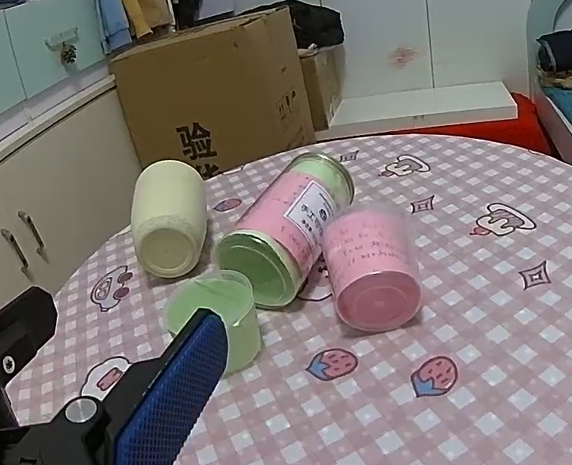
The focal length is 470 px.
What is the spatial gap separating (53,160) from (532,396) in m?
1.094

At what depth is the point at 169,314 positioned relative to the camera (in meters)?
0.316

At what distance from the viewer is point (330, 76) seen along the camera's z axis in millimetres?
1621

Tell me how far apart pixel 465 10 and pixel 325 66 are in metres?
0.559

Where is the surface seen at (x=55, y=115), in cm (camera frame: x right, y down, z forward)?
(-58.1, -25.9, 102.9)

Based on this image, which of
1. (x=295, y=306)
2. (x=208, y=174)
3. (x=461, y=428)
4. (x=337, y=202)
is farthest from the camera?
(x=208, y=174)

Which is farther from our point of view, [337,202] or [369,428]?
[337,202]

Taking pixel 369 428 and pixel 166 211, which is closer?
pixel 369 428

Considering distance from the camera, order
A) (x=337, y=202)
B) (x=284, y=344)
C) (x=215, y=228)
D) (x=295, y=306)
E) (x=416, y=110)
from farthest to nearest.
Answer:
1. (x=416, y=110)
2. (x=215, y=228)
3. (x=337, y=202)
4. (x=295, y=306)
5. (x=284, y=344)

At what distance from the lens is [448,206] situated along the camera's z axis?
0.409 m

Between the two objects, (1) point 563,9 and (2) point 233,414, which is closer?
(2) point 233,414

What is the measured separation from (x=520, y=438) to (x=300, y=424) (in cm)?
12.5

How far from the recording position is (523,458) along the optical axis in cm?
19.6

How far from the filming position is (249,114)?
3.780 ft

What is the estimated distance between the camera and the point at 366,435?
0.243 metres

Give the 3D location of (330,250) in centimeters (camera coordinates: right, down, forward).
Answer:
(3.0, 1.2, 31.9)

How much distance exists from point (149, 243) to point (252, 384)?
0.162 meters

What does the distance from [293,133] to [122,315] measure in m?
0.959

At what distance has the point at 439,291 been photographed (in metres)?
0.323

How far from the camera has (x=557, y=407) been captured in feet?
0.695

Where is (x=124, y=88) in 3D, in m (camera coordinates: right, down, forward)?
(-0.464, -0.374, 1.201)

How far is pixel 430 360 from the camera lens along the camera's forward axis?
274 millimetres

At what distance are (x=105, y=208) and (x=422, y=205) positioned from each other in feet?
3.262
